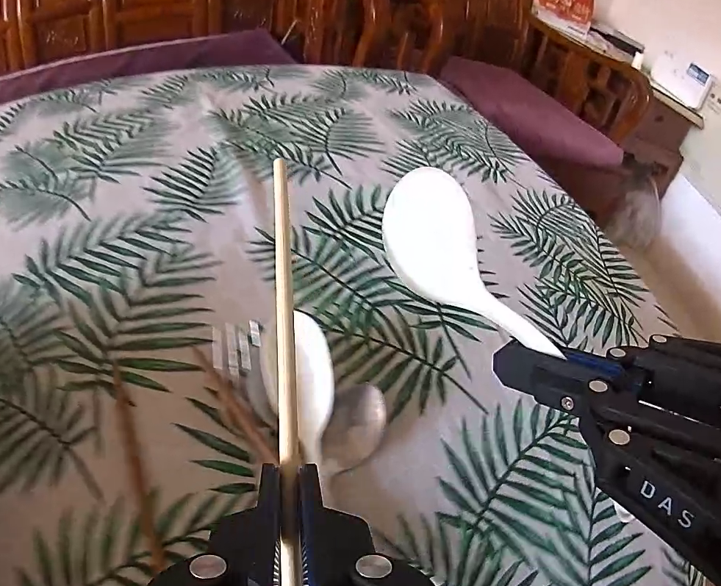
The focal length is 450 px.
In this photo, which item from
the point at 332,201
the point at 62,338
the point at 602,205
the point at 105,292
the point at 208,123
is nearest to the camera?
the point at 62,338

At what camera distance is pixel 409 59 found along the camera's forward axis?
32.08 inches

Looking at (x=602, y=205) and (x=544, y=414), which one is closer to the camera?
(x=544, y=414)

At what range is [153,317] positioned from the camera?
23.3cm

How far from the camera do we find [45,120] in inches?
14.92

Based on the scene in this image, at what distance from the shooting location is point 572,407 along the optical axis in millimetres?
146

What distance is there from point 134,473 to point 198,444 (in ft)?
0.111

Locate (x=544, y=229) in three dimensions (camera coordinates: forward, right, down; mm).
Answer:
(395, 171, -63)

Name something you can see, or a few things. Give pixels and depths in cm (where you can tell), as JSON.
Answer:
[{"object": "palm-leaf cloth", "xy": [115, 218], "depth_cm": 28.5}, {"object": "metal spoon", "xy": [359, 417], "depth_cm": 21.5}, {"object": "pale chopstick", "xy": [282, 306]}, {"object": "metal fork", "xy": [234, 344], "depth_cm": 23.3}]

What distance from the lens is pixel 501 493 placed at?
20.7cm

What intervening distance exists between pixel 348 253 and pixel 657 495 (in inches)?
9.43

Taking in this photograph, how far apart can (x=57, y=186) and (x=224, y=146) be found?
0.486 ft

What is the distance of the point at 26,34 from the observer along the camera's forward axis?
2.469 feet

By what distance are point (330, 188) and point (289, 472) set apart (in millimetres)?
273

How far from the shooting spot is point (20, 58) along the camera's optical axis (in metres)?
0.779

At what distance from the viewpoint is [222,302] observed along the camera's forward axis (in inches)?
9.89

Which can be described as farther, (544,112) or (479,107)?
(544,112)

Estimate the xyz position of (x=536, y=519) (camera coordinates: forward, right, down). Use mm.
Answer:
(201, 96, 111)
